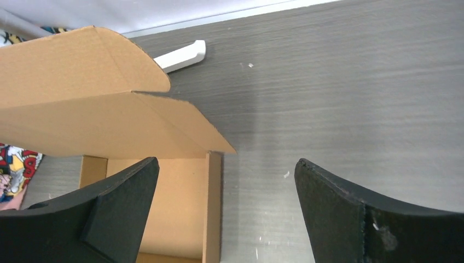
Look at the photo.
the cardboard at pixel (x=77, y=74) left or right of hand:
Left.
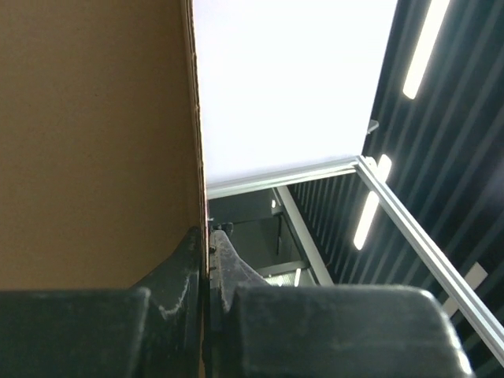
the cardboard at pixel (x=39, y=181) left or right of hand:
Left.
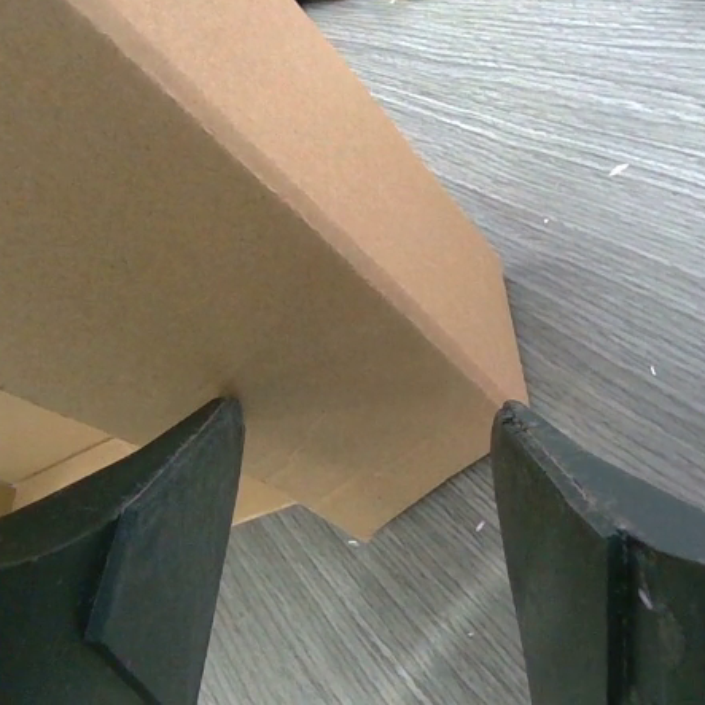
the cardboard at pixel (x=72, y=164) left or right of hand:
Left.
